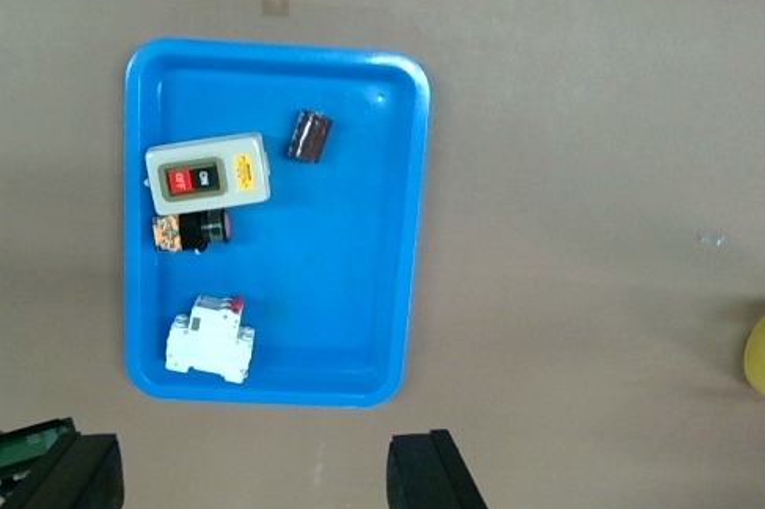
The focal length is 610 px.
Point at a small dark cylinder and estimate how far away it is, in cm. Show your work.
Position in the image: (311, 135)
Edges: (301, 160), (318, 113)
Apparent span = √((318 − 301)² + (160 − 113)²) = 50 px
True span ≈ 4.4 cm
Distance from the camera = focal length × true span / apparent span = 610 × 4.4 / 50 = 53.7 cm
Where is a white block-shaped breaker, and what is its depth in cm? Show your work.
Position in the image: (212, 343)
Edges: (170, 328), (254, 344)
Apparent span = √((254 − 170)² + (344 − 328)²) = 86 px
True span ≈ 7.8 cm
Distance from the camera = focal length × true span / apparent span = 610 × 7.8 / 86 = 55.3 cm
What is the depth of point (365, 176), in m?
0.570
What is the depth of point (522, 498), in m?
0.651
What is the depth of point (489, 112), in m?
0.559
